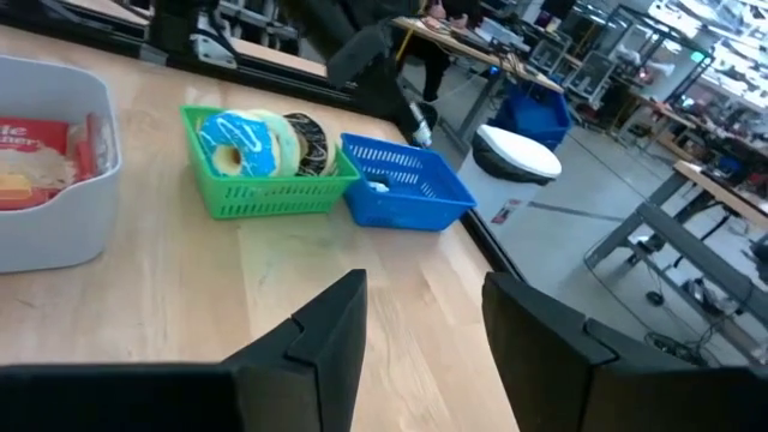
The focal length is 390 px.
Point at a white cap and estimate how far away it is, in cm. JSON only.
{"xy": [526, 155], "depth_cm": 168.1}
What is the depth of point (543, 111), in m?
2.986
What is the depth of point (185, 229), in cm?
32.8
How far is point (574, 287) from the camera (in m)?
2.260
